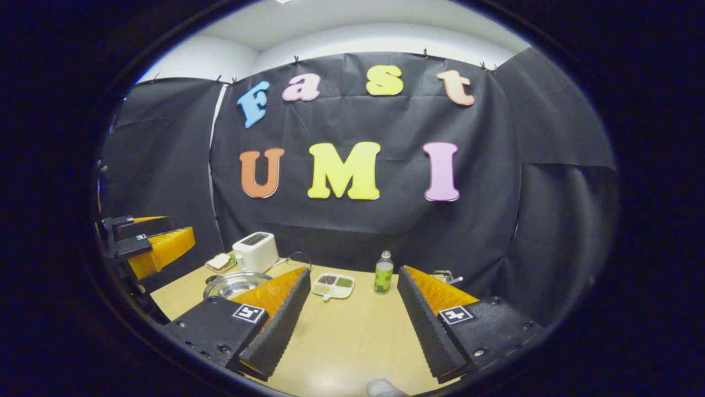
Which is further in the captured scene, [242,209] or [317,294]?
[242,209]

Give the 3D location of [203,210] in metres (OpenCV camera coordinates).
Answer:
(-0.836, 0.049, 0.710)

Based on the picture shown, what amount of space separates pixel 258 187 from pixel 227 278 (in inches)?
23.58

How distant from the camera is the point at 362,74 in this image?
754 mm

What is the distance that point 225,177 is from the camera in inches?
33.69

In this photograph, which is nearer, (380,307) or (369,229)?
(380,307)

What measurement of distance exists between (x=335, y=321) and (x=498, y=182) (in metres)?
0.995

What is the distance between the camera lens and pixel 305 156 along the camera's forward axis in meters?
0.865

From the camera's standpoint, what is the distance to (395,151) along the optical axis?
31.08 inches

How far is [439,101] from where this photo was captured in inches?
27.23

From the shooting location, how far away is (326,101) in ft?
2.666

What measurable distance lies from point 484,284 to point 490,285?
6.4 cm

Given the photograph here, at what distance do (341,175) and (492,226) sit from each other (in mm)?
846

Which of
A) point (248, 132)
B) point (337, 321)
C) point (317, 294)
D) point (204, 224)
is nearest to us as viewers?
point (337, 321)

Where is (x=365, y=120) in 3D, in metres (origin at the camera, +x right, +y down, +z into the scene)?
(0.060, -0.472, 0.796)

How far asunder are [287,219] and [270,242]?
0.597 ft

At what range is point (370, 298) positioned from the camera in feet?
1.837

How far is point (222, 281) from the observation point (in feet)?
1.340

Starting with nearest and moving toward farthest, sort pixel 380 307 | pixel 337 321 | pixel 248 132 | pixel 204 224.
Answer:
pixel 337 321, pixel 380 307, pixel 204 224, pixel 248 132

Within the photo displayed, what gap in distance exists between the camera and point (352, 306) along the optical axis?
515mm

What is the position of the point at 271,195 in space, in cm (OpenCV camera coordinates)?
(-44.2, -4.6, 86.9)

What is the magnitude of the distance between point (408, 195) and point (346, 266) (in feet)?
1.744
